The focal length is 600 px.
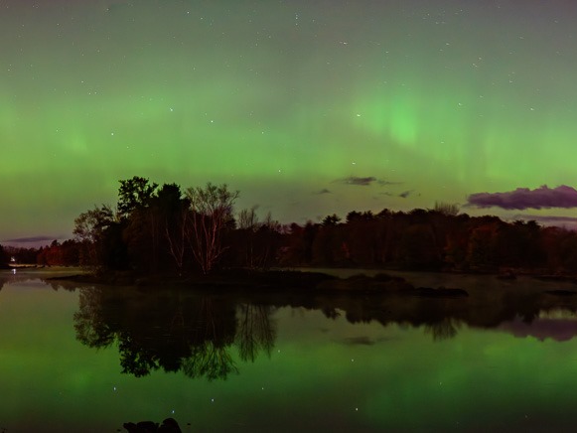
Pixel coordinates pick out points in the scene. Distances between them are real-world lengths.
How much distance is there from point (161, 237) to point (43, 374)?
5362 centimetres

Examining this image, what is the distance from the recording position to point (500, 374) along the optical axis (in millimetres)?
20986

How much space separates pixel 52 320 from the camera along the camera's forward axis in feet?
117

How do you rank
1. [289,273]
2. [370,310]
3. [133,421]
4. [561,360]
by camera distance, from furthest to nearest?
[289,273] > [370,310] > [561,360] > [133,421]

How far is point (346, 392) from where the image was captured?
59.5 feet

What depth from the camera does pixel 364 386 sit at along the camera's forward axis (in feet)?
61.7

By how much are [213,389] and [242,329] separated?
42.3 ft

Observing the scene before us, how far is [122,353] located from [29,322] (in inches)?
541

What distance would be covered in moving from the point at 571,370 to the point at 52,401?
1775cm

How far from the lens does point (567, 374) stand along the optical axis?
21174mm

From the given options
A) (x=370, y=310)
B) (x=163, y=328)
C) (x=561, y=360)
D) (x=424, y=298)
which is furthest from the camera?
(x=424, y=298)

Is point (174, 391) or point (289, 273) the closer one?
point (174, 391)

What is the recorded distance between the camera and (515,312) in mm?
41310

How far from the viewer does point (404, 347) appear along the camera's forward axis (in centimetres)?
2600

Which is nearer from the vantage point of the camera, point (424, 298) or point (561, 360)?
point (561, 360)

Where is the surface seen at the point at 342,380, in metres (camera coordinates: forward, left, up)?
(19.61, -1.77, -5.40)

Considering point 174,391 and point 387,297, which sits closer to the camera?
point 174,391

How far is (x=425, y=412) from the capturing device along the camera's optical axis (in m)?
16.1

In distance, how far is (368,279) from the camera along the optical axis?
65010mm

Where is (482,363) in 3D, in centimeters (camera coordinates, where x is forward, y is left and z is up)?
(2288, -744, -566)

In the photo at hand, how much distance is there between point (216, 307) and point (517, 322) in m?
19.8

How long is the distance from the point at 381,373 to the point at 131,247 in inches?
2278

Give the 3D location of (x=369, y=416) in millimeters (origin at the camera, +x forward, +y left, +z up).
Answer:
(15721, -2149, -5271)
